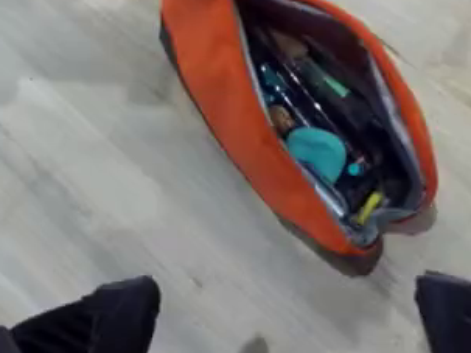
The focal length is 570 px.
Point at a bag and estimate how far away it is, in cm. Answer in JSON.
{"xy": [288, 72], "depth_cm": 36.4}
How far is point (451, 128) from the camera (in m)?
0.382
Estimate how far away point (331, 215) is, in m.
0.299
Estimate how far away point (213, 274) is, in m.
0.377
